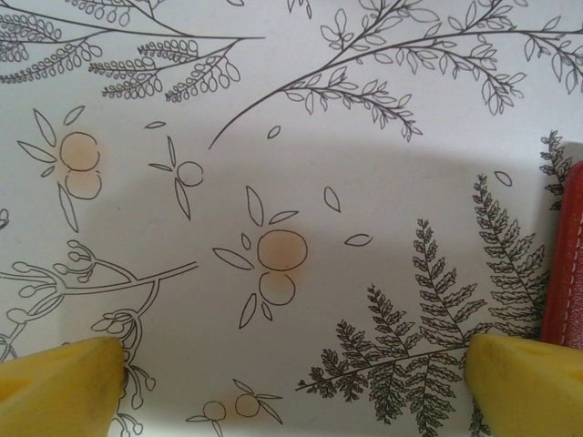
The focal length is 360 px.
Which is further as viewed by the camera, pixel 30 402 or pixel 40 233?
pixel 40 233

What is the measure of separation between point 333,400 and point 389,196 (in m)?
0.056

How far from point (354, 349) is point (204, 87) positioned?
77 millimetres

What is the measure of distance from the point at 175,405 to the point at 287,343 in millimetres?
36

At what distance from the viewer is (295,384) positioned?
0.094 metres

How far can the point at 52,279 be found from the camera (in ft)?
0.309

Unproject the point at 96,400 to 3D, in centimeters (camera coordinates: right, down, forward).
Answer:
(-4.7, 4.3, 8.3)

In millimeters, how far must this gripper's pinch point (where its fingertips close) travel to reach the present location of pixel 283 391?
13

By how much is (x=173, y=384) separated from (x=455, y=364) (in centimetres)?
7.5

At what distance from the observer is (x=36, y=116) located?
0.298ft

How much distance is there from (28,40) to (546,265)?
0.470 feet

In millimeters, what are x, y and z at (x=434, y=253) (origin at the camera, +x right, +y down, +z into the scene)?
(35, 9, 90)

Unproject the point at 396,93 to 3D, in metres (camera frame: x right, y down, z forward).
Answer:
(0.025, -0.031, 0.087)

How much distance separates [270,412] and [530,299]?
7.4 cm

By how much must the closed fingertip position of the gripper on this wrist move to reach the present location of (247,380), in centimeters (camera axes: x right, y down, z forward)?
(-1.4, 0.9, 0.1)

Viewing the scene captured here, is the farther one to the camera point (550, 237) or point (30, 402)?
point (550, 237)

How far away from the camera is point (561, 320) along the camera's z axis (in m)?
0.085

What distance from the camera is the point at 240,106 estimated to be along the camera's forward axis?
89 mm

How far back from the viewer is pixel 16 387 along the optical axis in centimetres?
6.3

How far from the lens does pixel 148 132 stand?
9.0cm

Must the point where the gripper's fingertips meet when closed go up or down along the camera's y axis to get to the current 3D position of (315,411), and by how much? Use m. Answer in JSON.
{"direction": "down", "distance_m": 0.017}

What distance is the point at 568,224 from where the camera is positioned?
83 mm

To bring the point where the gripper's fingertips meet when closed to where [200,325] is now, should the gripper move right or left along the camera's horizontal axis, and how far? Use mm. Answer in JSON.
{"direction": "left", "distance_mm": 27}

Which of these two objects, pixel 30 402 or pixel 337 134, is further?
pixel 337 134

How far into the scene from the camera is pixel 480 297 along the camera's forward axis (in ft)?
0.297
